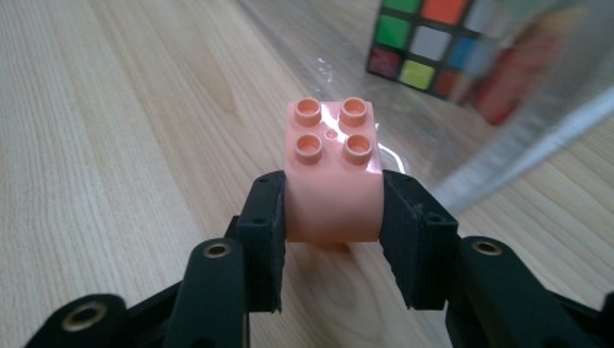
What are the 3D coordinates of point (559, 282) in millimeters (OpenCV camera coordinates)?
(96, 41, 118)

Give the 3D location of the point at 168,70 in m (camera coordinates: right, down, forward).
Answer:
(-0.077, -0.058, 0.176)

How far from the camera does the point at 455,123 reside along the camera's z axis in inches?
6.28

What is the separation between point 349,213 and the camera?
8.7 cm

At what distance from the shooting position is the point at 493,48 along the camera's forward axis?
5.38 inches

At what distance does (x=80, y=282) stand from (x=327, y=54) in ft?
0.53

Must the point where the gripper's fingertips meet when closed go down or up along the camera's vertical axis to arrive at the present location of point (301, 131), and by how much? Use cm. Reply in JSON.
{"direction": "up", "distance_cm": 1.9}

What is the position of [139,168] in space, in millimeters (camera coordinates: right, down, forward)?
(-75, -2, 141)

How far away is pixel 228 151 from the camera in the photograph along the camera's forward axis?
0.15 m

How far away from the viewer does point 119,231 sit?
0.12m

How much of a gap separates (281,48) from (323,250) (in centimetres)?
12.5

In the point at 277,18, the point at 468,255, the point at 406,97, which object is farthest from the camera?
the point at 277,18

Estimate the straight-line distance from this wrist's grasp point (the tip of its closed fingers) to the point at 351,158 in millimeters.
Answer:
29

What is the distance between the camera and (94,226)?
125 mm

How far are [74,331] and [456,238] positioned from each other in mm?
71

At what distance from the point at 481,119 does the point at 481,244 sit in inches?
4.65

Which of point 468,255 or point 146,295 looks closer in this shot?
point 468,255

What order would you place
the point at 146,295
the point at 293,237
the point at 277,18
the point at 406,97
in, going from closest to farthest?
the point at 293,237 < the point at 146,295 < the point at 406,97 < the point at 277,18

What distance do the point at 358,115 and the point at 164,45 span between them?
0.15 metres

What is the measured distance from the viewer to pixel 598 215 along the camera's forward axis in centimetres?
13.4

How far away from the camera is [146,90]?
0.17m

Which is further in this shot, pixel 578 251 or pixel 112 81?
pixel 112 81

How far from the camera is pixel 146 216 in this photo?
0.13 metres

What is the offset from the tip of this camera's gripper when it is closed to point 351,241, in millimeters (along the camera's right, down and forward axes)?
(4, 13, -20)

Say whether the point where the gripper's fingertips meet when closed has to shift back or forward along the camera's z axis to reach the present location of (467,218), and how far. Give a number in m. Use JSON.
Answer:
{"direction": "forward", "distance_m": 0.019}

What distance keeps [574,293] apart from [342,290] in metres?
0.09

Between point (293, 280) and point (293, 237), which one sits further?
point (293, 280)
